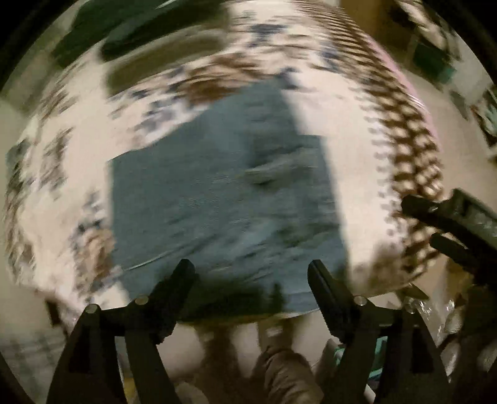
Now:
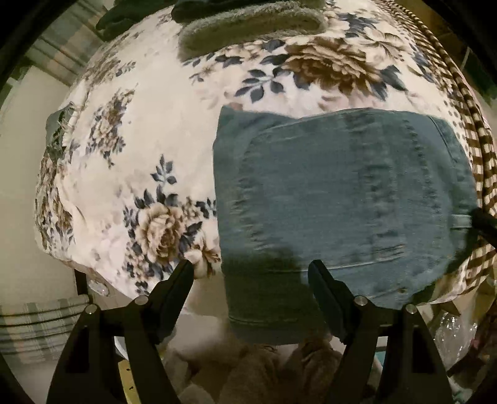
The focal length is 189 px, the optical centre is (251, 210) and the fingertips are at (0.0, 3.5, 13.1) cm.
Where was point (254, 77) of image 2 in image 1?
[154, 108]
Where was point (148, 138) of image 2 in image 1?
[82, 171]
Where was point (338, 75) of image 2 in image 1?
[223, 90]
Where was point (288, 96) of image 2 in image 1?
[175, 122]
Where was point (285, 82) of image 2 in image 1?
[176, 108]
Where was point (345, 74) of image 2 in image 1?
[229, 87]
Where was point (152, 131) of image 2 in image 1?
[85, 165]
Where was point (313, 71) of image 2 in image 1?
[202, 92]
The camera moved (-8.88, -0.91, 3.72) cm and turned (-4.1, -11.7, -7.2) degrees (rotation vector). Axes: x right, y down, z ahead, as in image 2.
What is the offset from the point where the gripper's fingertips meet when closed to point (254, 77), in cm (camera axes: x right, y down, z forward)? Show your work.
In image 1: (154, 108)
Lens distortion: too large to triangulate
Depth ≈ 22.1 cm
Right of the camera ≈ 0.5 cm
Down from the camera ≈ -18.9 cm
From the fingertips = (right, down, depth) − fingertips = (0.5, -18.9, 22.1) − (0.0, 3.5, 13.1) = (0.5, -22.4, 9.0) cm
Between the fingers? no
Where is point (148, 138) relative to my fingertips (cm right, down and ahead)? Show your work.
In image 1: (82, 171)
Lens distortion: too large to triangulate
Depth ≈ 25.9 cm
Right of the camera ≈ -16.7 cm
Down from the camera ≈ -11.6 cm
From the fingertips = (right, down, depth) − fingertips = (-16.7, -11.6, 25.9) − (0.0, 3.5, 13.1) = (-16.7, -15.1, 12.8) cm
Between the fingers? no
